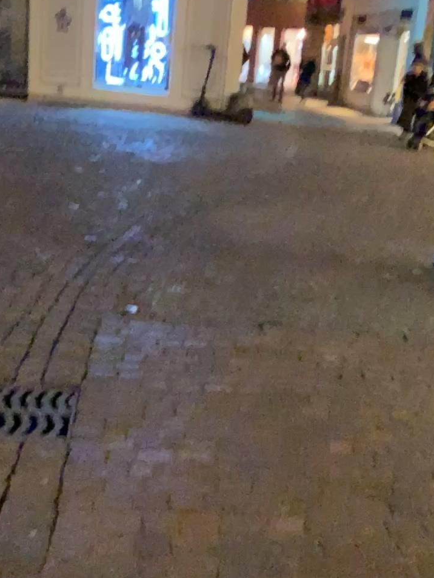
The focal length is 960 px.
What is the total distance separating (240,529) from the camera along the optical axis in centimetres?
266

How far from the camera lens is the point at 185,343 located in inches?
171

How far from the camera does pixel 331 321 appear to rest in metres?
4.86

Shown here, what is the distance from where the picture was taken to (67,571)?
2.41 meters

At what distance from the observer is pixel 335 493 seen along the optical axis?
115 inches

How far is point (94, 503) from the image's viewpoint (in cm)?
280

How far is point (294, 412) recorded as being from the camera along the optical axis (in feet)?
11.8

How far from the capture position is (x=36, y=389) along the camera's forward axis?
12.1ft

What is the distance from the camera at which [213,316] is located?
480cm
